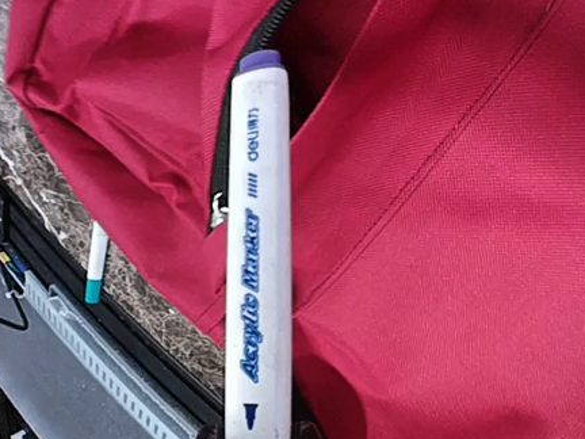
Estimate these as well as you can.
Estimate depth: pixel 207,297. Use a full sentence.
From where the picture was taken, pixel 207,297 is about 0.264 m away.
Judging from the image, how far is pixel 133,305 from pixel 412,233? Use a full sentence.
Pixel 412,233 lies at a distance from pixel 133,305 of about 0.257 m.
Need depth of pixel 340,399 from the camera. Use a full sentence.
Seen from the camera, pixel 340,399 lies at a depth of 0.212 m.
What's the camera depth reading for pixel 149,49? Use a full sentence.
From the viewpoint of this photo, pixel 149,49 is 0.205 m away.
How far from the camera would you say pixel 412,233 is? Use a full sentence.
The distance between the lens and pixel 412,233 is 0.171 m.
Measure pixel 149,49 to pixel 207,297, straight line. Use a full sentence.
The distance from pixel 149,49 to pixel 207,297 is 0.141 m.
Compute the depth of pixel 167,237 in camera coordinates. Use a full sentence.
Pixel 167,237 appears at a camera distance of 0.263 m.
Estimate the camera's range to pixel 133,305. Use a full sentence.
Relative to the camera, pixel 133,305 sits at a depth of 0.352 m.
